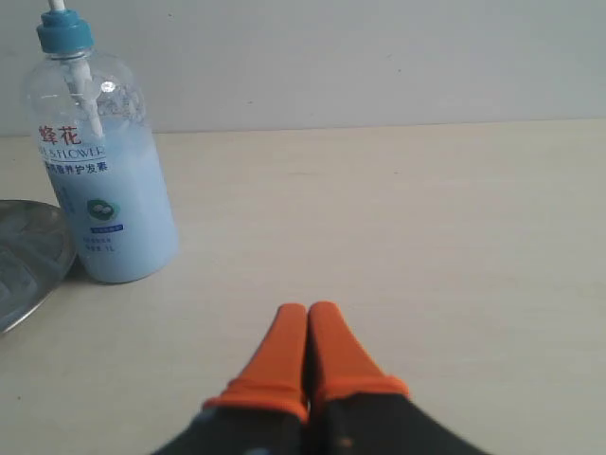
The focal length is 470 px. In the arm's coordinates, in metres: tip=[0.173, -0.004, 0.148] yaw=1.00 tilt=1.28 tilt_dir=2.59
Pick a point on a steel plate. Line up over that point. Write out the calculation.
Steel plate: pixel (28, 257)
Spot straight below the gripper: below the image
Gap right in the image ≈ -0.267 m
Gap up in the image ≈ 0.257 m
Image right, in the arm's axes = (cos(yaw), sin(yaw)) = (cos(1.00), sin(1.00)) = (0.540, 0.841)
Image up, in the arm's axes = (-sin(yaw), cos(yaw)) = (-0.841, 0.540)
Move = gap right · image right + gap up · image up = -0.267 · (0.540, 0.841) + 0.257 · (-0.841, 0.540) = (-0.360, -0.086) m
New position = tip + move = (0.173, -0.004) + (-0.360, -0.086) = (-0.187, -0.090) m
Distance to move = √((-0.360)² + (-0.086)²) = 0.370 m
Lined up already (within 0.02 m)? 0.370 ≥ 0.02, so no
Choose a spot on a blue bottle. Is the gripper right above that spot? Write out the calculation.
Blue bottle: pixel (109, 203)
Spot straight below the gripper: below the image
Gap right in the image ≈ -0.156 m
Gap up in the image ≈ 0.224 m
Image right, in the arm's axes = (cos(yaw), sin(yaw)) = (cos(1.00), sin(1.00)) = (0.540, 0.841)
Image up, in the arm's axes = (-sin(yaw), cos(yaw)) = (-0.841, 0.540)
Move = gap right · image right + gap up · image up = -0.156 · (0.540, 0.841) + 0.224 · (-0.841, 0.540) = (-0.273, -0.010) m
New position = tip + move = (0.173, -0.004) + (-0.273, -0.010) = (-0.100, -0.014) m
Distance to move = √((-0.273)² + (-0.010)²) = 0.273 m
Lined up (within 0.02 m)? 0.273 ≥ 0.02, so no
